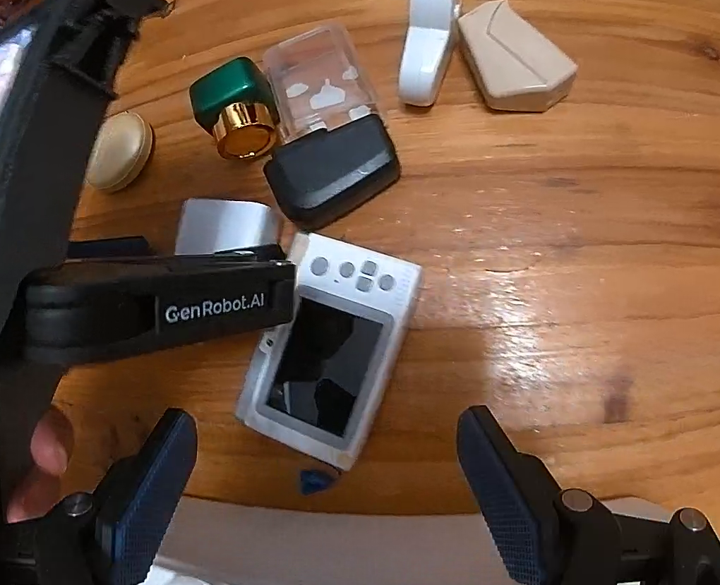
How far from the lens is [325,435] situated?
164mm

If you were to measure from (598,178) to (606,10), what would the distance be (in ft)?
0.381

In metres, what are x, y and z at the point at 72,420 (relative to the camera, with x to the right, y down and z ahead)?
(-0.178, 0.080, 0.221)

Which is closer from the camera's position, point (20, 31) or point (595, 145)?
point (20, 31)

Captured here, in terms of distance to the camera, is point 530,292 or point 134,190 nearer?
point 530,292

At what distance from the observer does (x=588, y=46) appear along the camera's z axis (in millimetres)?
185

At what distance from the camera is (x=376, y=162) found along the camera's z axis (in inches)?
6.99

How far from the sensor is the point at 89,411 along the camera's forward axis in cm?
21.9

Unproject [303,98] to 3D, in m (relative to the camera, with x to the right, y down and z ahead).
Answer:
(-0.026, -0.092, 0.191)

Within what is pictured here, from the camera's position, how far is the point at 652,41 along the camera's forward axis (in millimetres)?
177

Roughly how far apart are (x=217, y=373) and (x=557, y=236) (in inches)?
6.77

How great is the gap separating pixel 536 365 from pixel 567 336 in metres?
0.019

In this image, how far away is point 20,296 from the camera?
7.0 cm

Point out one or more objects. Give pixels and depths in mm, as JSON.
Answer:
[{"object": "beige case", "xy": [516, 53], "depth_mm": 169}]

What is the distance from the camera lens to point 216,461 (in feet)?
0.647

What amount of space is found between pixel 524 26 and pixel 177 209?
8.01 inches

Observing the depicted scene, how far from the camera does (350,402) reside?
0.539ft

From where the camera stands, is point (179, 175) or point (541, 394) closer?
point (541, 394)
